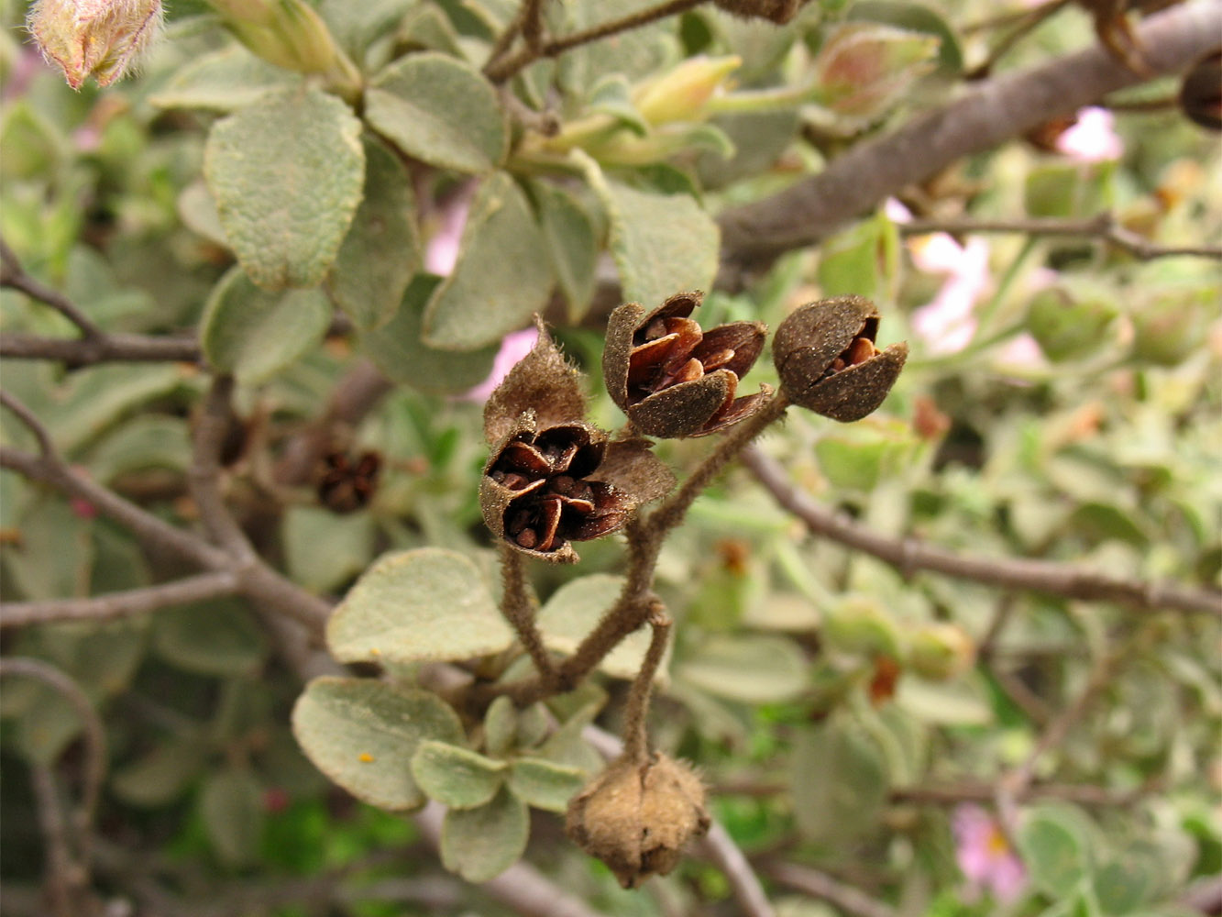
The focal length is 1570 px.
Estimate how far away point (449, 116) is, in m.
0.115
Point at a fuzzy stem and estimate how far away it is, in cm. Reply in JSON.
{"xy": [644, 688], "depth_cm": 9.6}
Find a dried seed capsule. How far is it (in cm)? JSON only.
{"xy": [679, 369], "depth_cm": 8.9}
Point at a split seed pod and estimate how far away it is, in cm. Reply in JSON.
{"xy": [557, 462], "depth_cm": 8.7}
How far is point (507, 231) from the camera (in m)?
0.122
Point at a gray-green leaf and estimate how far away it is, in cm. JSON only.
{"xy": [287, 182], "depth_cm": 10.8}
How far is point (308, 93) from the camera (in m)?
0.112
